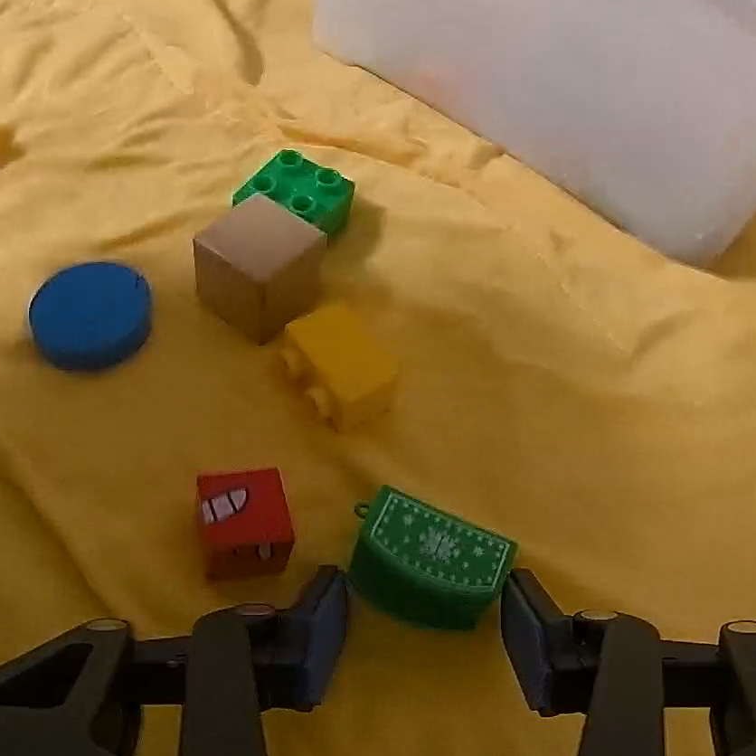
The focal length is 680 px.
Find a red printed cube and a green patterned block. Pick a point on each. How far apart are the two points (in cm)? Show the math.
Red printed cube: at (245, 525), depth ≈ 15.0 cm
Green patterned block: at (431, 557), depth ≈ 15.4 cm
Offset across the image ≈ 4.3 cm
Depth offset = 15.4 − 15.0 = 0.4 cm
Total distance = √(offset across the image² + depth offset²) = √(4.3² + 0.4²) = 4.3 cm
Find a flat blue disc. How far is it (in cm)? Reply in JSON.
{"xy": [90, 315], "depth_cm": 18.2}
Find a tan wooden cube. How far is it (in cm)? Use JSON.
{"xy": [258, 266], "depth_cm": 18.4}
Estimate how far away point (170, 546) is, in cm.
15.9
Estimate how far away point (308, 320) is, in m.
0.191
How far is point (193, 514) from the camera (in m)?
0.166
